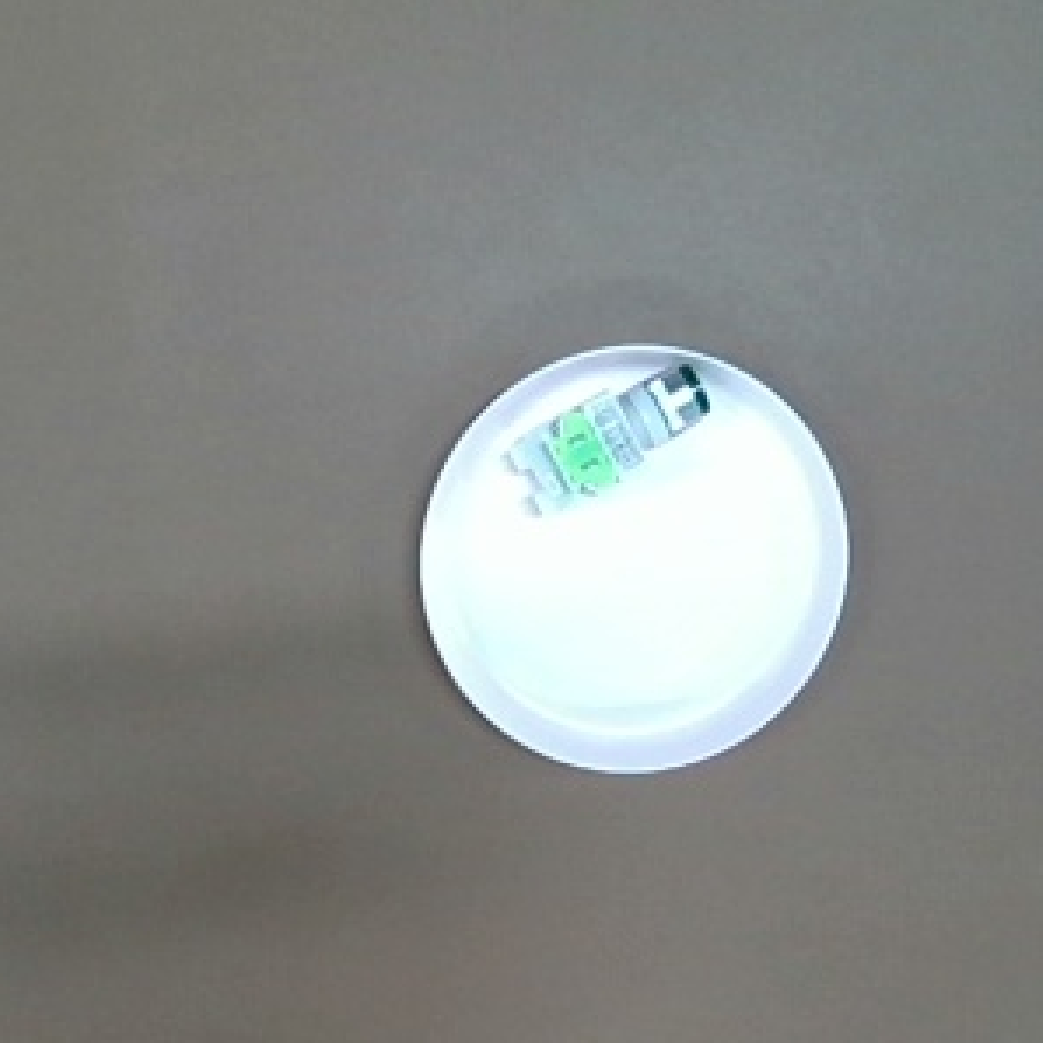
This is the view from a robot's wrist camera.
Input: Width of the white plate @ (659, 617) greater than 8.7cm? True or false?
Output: True.
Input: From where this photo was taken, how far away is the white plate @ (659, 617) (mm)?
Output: 604mm.
